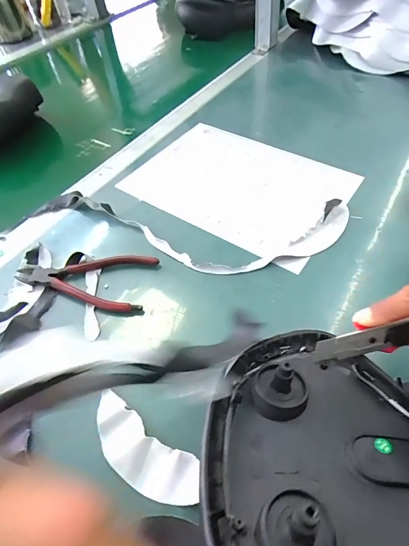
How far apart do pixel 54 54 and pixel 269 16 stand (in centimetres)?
69.7

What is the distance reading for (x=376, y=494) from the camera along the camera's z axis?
0.20 metres

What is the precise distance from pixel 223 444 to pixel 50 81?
4.170 ft

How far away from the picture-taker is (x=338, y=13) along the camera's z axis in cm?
71.5

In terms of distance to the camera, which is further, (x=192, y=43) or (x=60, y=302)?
(x=192, y=43)

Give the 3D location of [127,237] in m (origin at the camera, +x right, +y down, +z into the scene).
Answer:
(-0.100, -0.046, 0.447)

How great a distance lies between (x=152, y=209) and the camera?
0.46 meters

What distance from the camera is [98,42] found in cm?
104.6

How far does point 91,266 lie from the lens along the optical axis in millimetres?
400

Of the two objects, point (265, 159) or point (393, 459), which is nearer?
point (393, 459)

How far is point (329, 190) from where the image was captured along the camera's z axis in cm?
45.7

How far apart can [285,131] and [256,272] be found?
1.518 ft

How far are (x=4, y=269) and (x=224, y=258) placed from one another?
26.6 centimetres

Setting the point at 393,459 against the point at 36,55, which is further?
the point at 36,55

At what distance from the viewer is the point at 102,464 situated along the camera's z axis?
0.27 m

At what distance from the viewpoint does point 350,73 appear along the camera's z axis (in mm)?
712

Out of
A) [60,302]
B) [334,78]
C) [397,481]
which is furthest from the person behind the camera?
[334,78]

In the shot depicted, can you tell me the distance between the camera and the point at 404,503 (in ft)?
0.62

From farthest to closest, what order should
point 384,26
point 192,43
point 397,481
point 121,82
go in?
1. point 121,82
2. point 192,43
3. point 384,26
4. point 397,481

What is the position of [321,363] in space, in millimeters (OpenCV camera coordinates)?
(93, 72, 266)

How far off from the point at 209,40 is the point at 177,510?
1.02 m

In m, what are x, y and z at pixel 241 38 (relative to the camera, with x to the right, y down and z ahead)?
(0.099, -0.628, 0.893)

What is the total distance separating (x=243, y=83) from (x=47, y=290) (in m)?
0.54
